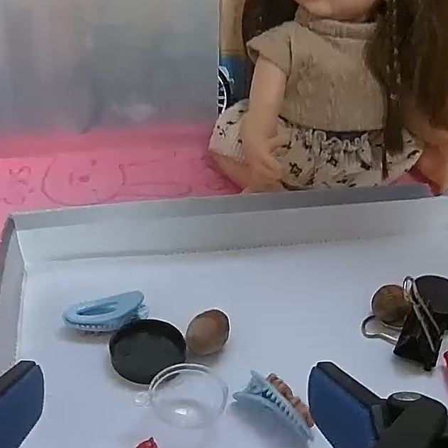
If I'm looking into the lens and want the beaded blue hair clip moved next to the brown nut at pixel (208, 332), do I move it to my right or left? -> right
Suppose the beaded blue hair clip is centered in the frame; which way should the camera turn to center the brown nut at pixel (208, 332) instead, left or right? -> left
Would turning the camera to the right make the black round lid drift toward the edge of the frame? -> yes
